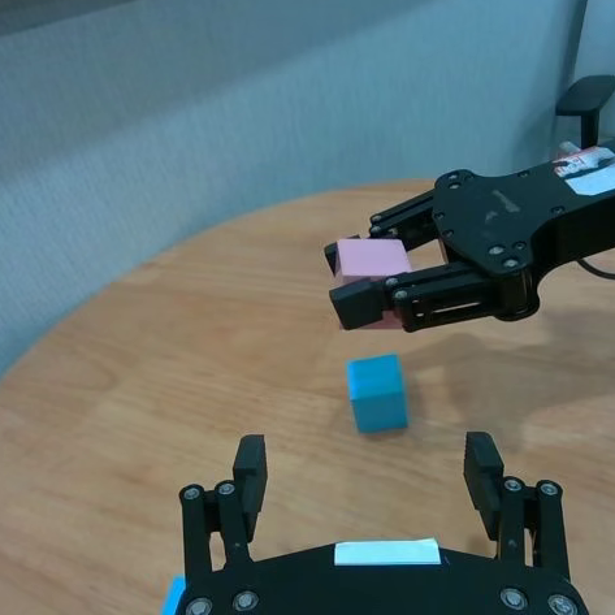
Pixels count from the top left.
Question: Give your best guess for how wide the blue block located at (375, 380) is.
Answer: 2.9 cm

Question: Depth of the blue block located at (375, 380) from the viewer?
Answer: 28.4 cm

